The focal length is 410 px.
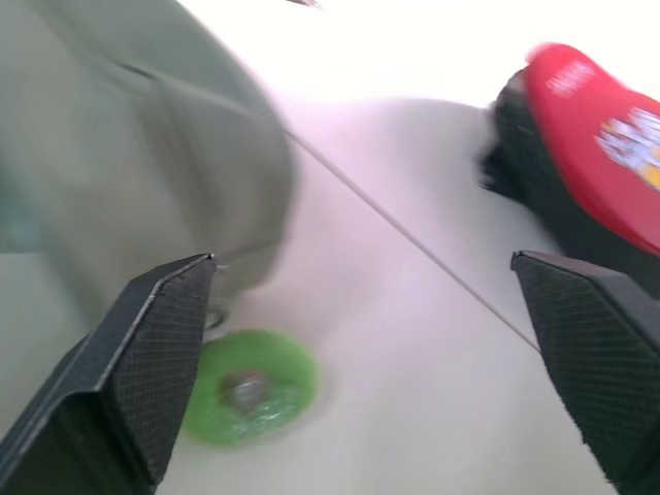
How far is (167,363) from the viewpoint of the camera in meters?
0.072

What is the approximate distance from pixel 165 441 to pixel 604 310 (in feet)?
0.258

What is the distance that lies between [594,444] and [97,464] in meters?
0.082

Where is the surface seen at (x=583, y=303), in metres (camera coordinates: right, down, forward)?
(0.047, 0.010, 0.073)

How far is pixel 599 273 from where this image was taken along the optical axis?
0.242 ft

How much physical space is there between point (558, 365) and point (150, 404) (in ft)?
0.256

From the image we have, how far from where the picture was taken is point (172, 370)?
2.90 inches

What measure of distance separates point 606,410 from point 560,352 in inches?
0.60

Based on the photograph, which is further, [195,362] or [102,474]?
[195,362]

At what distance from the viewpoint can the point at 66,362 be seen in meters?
0.061

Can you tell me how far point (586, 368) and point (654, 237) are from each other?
0.246 meters

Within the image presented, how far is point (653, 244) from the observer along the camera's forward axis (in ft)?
0.828

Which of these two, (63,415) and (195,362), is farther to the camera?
(195,362)

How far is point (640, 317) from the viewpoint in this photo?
0.063 m

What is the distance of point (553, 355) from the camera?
8.4cm

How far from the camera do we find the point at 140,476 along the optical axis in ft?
0.213

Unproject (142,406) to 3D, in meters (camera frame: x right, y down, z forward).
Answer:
(-0.028, 0.025, 0.063)

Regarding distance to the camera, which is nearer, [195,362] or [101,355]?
[101,355]

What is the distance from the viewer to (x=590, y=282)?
0.236 ft

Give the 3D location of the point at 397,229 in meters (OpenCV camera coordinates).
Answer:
(0.054, -0.013, 0.304)

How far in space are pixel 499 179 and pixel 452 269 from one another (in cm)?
11.8
